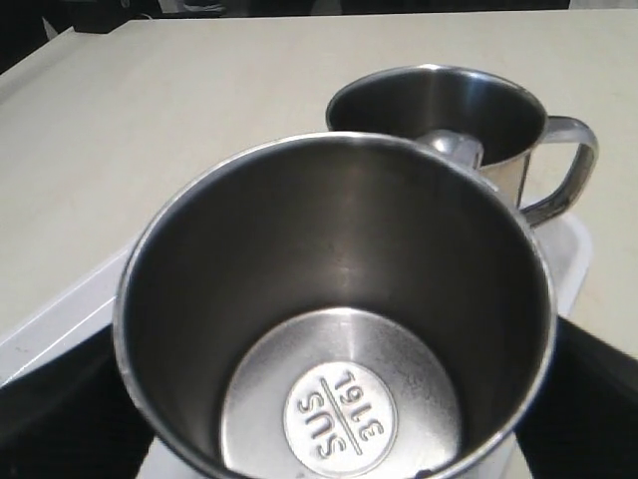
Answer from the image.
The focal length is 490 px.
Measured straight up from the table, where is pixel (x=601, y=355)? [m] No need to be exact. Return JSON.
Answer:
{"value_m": 0.10}
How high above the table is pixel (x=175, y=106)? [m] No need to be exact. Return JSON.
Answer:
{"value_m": 0.00}
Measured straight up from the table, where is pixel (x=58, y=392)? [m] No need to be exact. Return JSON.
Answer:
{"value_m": 0.11}
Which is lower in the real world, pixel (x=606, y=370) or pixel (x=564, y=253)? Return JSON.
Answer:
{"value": "pixel (x=564, y=253)"}
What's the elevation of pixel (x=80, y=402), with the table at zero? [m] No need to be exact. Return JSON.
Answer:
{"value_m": 0.11}
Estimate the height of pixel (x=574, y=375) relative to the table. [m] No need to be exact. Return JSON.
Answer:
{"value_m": 0.10}
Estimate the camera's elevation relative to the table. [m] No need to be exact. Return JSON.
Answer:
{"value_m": 0.18}
